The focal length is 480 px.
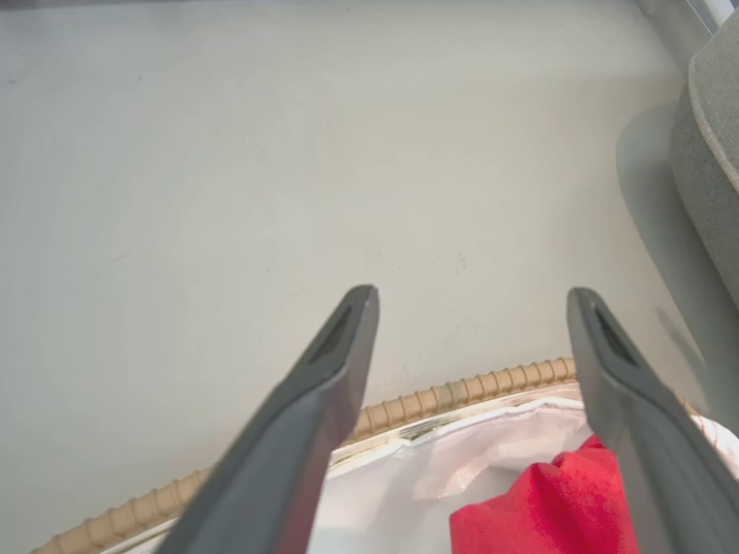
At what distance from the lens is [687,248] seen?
1.306ft

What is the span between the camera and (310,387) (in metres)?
0.082

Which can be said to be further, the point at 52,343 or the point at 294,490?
the point at 52,343

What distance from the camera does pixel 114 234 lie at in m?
0.345

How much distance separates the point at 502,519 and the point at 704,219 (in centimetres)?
30.2

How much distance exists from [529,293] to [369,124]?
0.195m

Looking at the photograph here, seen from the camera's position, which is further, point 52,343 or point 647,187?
point 647,187

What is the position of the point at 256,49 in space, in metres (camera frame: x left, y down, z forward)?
(0.093, -0.192, 0.419)

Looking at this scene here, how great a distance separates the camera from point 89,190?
35.5 cm

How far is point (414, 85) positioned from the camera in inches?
16.82

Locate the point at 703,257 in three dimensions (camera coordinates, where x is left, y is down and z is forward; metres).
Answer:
(-0.313, -0.019, 0.396)

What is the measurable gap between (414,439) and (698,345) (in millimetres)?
307

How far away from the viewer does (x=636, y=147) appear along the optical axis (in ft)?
1.433

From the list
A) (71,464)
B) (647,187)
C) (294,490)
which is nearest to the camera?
(294,490)

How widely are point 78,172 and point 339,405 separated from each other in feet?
1.134

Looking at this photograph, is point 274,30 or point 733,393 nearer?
point 733,393

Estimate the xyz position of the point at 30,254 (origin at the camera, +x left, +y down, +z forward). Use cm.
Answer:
(21.1, -1.4, 33.5)

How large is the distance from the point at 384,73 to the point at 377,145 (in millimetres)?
81

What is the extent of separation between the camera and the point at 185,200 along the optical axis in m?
0.361

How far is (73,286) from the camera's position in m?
0.330

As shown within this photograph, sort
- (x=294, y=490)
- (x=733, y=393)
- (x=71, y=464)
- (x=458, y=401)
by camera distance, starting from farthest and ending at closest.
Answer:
(x=733, y=393) → (x=71, y=464) → (x=458, y=401) → (x=294, y=490)

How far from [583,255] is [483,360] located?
0.136 m

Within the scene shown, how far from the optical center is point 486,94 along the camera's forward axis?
17.16 inches
